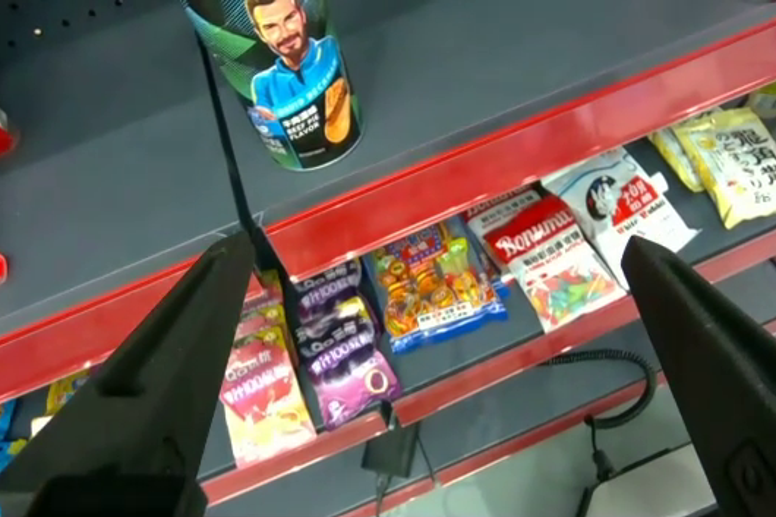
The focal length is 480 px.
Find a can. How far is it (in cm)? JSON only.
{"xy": [267, 37], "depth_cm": 22.1}
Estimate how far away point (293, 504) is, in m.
0.94
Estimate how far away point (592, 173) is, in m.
0.69
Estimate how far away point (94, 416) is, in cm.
7.3
